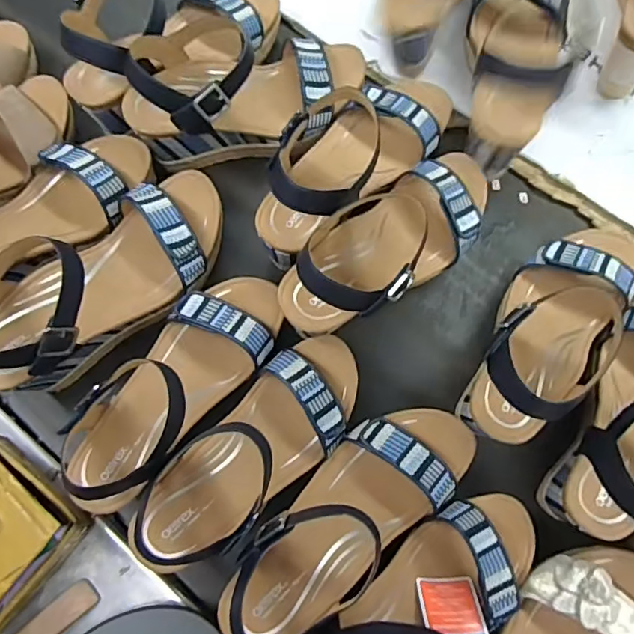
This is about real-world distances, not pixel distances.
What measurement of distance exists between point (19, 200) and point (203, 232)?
7.34 inches

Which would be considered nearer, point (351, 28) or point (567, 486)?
point (567, 486)

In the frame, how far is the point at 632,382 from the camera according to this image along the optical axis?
0.474 metres

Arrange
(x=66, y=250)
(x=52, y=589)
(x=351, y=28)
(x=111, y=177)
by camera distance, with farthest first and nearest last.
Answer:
(x=351, y=28) > (x=111, y=177) > (x=52, y=589) > (x=66, y=250)

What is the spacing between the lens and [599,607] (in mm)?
382

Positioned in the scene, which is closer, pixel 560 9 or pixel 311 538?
pixel 311 538

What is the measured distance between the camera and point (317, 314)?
0.434 meters

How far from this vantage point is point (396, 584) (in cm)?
39.9

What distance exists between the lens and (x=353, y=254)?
18.15 inches

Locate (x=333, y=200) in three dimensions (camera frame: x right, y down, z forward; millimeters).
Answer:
(11, -90, 426)

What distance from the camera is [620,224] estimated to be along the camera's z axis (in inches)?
22.32

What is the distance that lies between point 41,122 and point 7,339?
0.234 m

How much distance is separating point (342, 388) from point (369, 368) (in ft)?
0.190

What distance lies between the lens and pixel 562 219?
569mm

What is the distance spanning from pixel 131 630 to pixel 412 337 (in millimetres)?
363

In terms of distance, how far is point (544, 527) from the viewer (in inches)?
18.17

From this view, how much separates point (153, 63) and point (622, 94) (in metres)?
0.467

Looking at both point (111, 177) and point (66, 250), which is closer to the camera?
point (66, 250)

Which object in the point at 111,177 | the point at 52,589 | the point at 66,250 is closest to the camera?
the point at 66,250

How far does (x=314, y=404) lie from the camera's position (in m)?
0.422

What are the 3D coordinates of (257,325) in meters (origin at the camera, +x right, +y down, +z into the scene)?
(-0.053, 0.009, 0.445)

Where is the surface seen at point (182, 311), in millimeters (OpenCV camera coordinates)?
(-118, -3, 441)

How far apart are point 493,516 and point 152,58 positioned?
505mm
